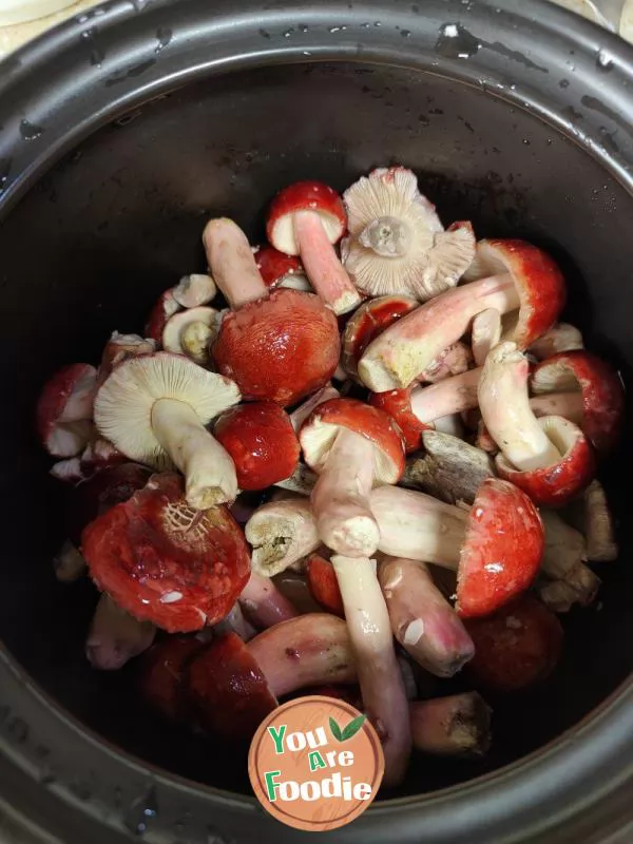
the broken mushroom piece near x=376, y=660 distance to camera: 13.5 inches
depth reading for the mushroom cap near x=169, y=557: 12.6 inches
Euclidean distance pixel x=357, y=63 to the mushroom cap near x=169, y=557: 7.2 inches
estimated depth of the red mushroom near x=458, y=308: 15.0 inches
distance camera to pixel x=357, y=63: 13.7 inches
